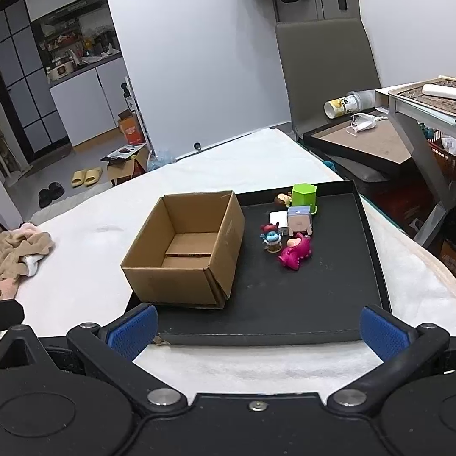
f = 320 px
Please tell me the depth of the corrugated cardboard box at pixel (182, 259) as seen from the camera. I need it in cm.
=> 57.5 cm.
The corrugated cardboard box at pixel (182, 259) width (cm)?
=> 17.6 cm.
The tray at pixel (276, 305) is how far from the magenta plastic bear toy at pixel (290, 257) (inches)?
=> 3.3 in.
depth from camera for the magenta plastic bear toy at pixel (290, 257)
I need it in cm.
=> 51.2 cm.
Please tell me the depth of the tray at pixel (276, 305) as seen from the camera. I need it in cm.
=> 47.3 cm.
